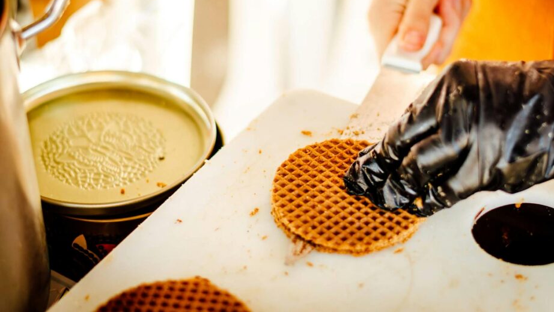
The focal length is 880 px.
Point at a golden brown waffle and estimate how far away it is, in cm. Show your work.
Position in the image: (331, 204)
Edges: (279, 167), (394, 243)
Size in the image = √((394 - 279)² + (243 - 167)²) = 138 px
Real size ≈ 9.3 cm
Distance from the camera = focal length · real size / size in the image = 880 · 9.3 / 138 = 59.3 cm
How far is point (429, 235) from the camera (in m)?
0.59
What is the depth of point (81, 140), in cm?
63.9
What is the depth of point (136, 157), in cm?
62.8
